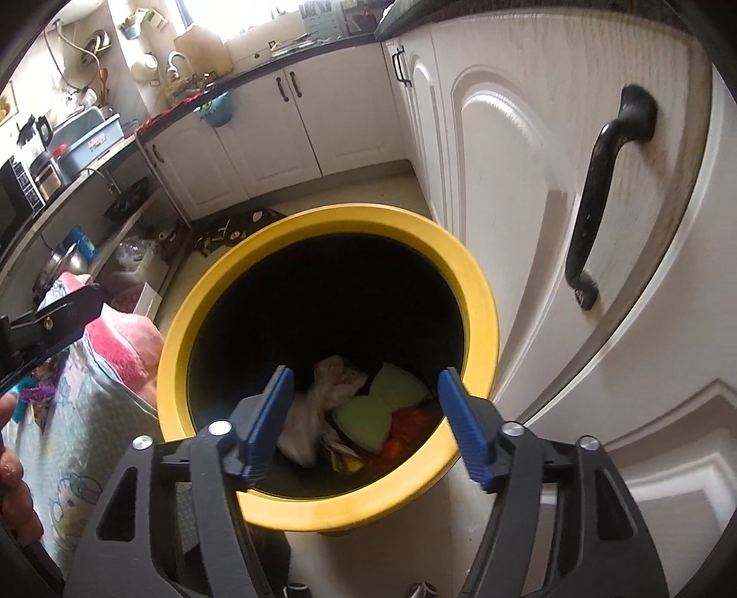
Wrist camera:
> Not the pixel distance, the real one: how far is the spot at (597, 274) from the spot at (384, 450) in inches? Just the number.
11.9
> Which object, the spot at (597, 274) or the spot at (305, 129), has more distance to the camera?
spot at (305, 129)
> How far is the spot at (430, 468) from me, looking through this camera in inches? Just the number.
4.5
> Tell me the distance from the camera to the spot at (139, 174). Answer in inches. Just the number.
42.4
